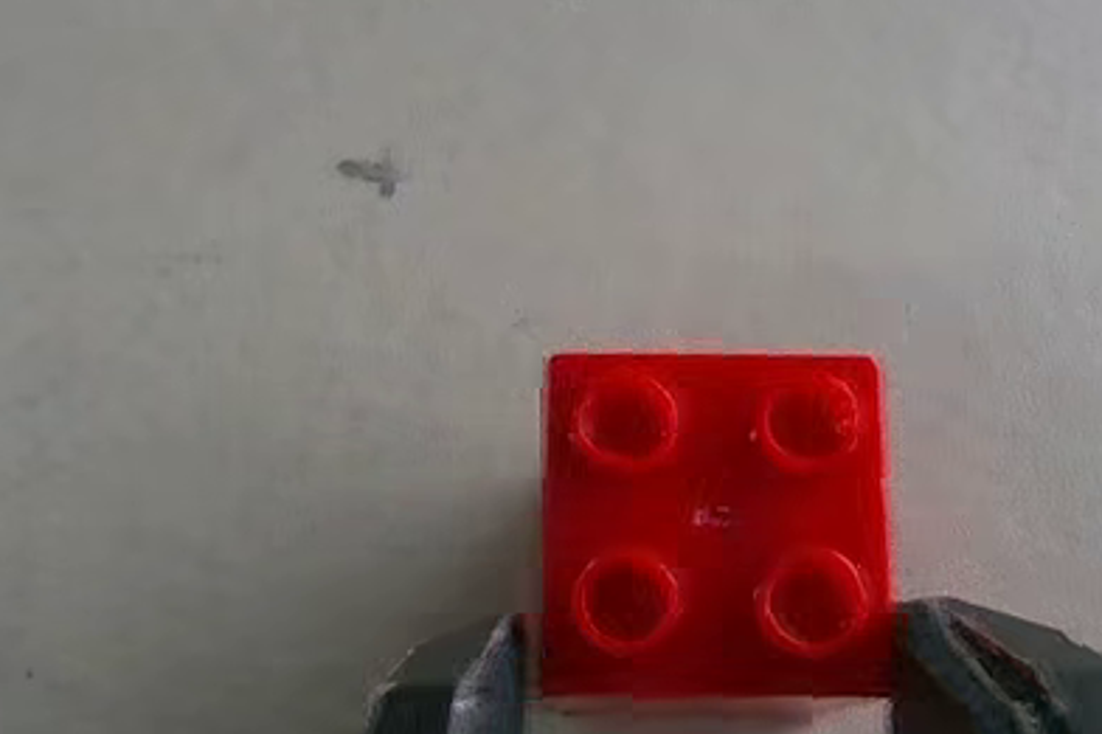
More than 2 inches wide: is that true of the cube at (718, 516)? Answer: no
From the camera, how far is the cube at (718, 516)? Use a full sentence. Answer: From where the picture was taken, the cube at (718, 516) is about 3.8 inches away.
